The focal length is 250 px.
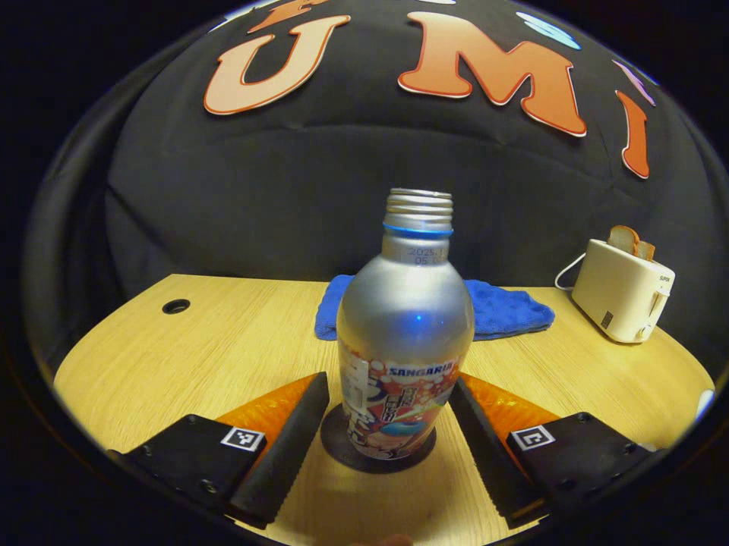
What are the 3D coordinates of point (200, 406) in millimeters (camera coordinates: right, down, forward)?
(-158, 140, 155)

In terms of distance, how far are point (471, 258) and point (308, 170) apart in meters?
0.33

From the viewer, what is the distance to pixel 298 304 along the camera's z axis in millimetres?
361

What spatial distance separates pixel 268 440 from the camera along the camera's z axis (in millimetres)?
72

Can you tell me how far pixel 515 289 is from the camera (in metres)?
0.44

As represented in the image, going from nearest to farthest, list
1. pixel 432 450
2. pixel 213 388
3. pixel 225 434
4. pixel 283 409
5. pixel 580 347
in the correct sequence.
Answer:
1. pixel 225 434
2. pixel 283 409
3. pixel 432 450
4. pixel 213 388
5. pixel 580 347

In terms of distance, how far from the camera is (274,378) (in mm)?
211

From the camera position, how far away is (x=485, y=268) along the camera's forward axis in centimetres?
42.2

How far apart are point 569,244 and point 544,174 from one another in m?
0.19

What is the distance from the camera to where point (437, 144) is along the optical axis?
12.31 inches

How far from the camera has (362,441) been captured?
0.375ft

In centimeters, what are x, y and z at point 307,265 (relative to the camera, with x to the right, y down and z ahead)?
(-10.0, -1.6, 42.2)

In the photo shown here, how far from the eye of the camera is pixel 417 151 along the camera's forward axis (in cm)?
32.1

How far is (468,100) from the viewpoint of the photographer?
265mm

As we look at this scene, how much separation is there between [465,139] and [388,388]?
0.39m

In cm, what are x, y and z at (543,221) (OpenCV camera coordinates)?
(34.5, -11.8, 36.9)

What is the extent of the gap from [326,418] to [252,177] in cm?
39.0

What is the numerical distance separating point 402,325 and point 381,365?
0.066ft

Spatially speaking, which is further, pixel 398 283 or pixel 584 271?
pixel 584 271

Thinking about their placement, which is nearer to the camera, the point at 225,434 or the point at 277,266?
the point at 225,434

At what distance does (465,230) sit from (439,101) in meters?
0.26

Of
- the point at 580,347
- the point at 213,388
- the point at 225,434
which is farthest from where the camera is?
the point at 580,347

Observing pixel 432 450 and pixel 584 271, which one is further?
pixel 584 271
